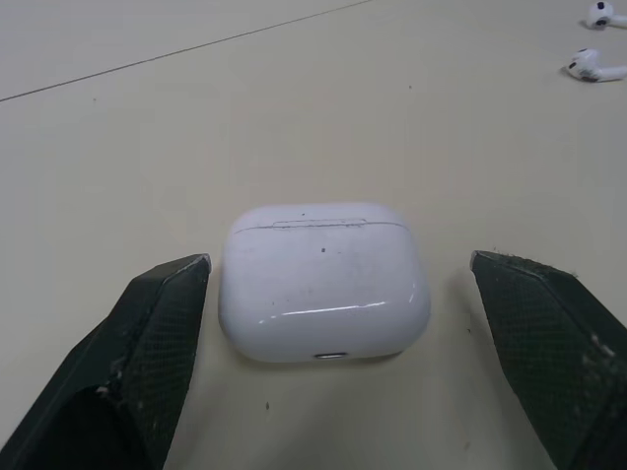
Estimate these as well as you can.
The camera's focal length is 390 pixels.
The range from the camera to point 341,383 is 10 centimetres.
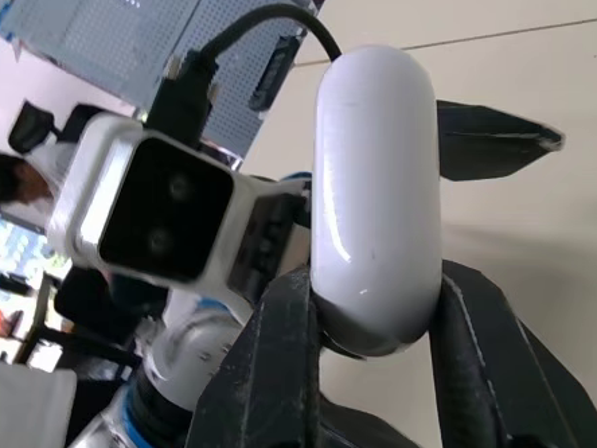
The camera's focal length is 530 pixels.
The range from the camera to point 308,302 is 8 centimetres.
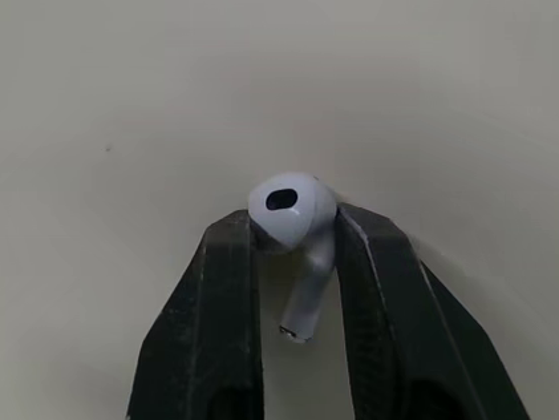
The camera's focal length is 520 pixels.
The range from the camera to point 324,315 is 11 centimetres.
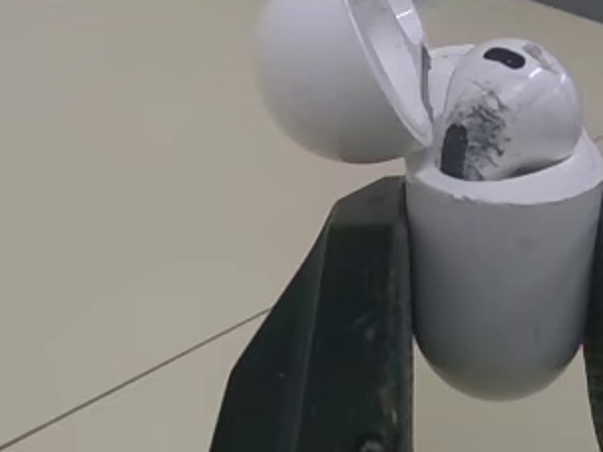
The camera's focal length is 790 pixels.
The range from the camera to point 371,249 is 7 centimetres.
